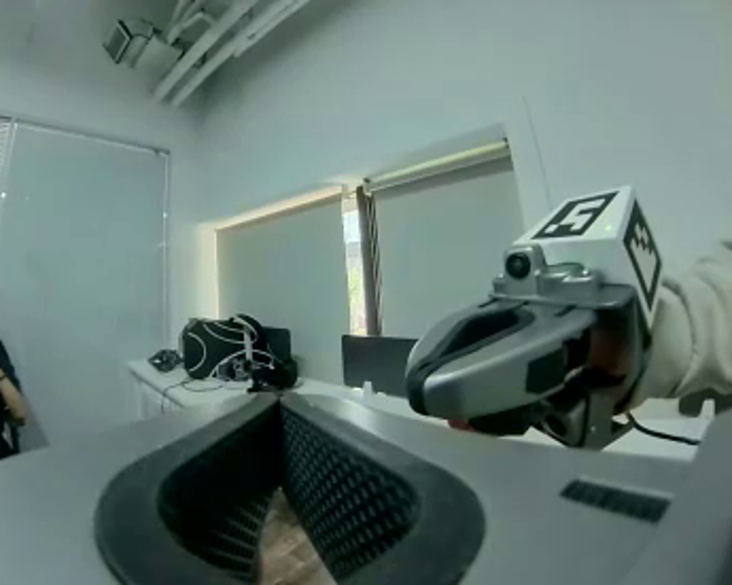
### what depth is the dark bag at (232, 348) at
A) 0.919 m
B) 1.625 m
B) 1.625 m

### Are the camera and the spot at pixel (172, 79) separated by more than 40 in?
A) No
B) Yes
B) Yes

